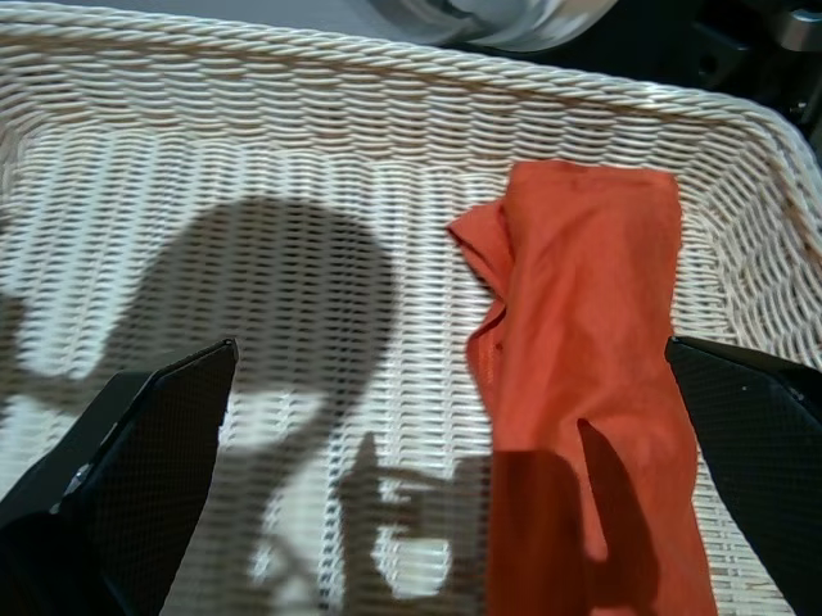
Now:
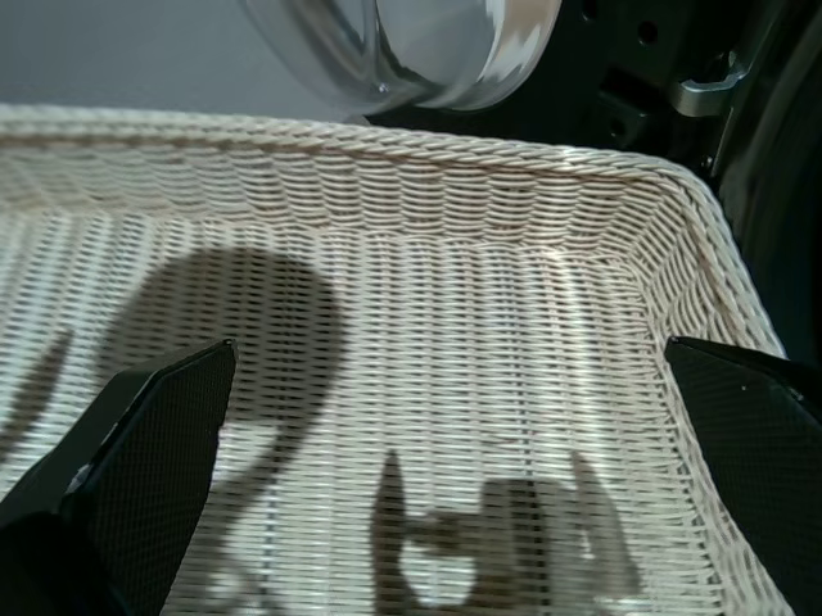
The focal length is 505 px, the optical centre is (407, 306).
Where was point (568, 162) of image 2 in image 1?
[652, 99]
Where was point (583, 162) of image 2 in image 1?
[668, 100]
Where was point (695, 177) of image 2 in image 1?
[786, 122]
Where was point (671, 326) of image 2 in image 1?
[745, 279]
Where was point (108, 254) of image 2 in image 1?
[152, 182]
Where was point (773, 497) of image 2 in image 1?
on the gripper
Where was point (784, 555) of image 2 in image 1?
on the gripper
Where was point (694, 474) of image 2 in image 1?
hidden
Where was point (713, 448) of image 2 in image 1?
on the gripper
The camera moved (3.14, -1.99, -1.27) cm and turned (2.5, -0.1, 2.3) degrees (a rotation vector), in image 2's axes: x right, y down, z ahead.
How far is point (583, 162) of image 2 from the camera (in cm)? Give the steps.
In image 1: (668, 100)
Lens distortion: small
Corrected for the turn = (668, 100) rotated by (-2.5, 0.1, -2.3) degrees = (657, 115)
Disparity in x = 657 − 583 = 74 px
Pixels from centre = 657 − 407 = 250 px
Depth = (focal length × move right − pixels from centre × move ahead) ÷ disparity = (505 × 3.14 − 250 × (-1.27)) ÷ 74 = (1585.7 − (-317.5)) ÷ 74 = 1903.2 ÷ 74 = 25.7 cm
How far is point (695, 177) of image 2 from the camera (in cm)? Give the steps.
In image 1: (786, 122)
Lens distortion: small
Corrected for the turn = (786, 122) rotated by (-2.5, 0.1, -2.3) degrees = (774, 132)
Disparity in x = 774 − 695 = 79 px
Pixels from centre = 774 − 407 = 367 px
Depth = (focal length × move right − pixels from centre × move ahead) ÷ disparity = (505 × 3.14 − 367 × (-1.27)) ÷ 79 = (1585.7 − (-466.09)) ÷ 79 = 2051.79 ÷ 79 = 26.0 cm
